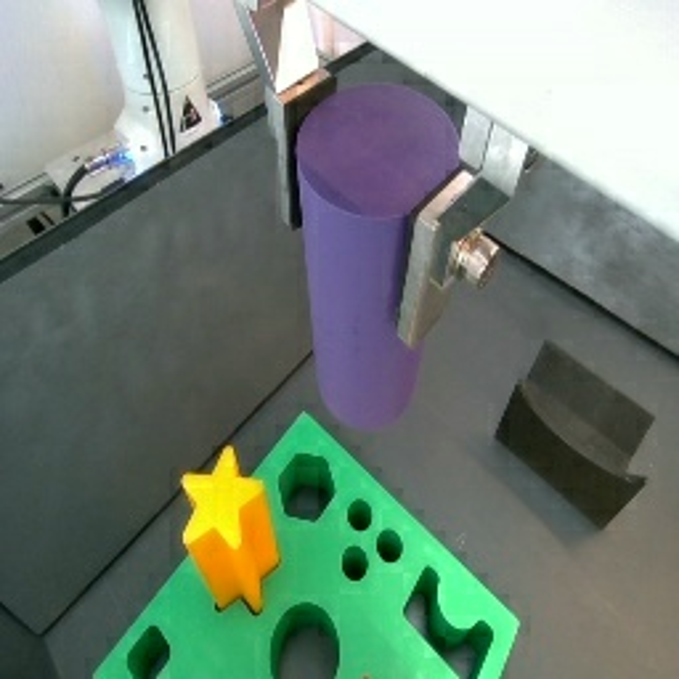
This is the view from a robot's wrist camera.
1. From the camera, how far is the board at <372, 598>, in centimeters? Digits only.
32.9
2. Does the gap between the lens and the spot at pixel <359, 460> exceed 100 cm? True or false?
false
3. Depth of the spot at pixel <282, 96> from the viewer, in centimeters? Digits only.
13.2
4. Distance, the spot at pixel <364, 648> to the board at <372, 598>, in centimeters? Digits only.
2.8
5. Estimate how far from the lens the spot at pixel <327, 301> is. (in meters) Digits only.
0.146
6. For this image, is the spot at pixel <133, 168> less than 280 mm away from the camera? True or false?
false
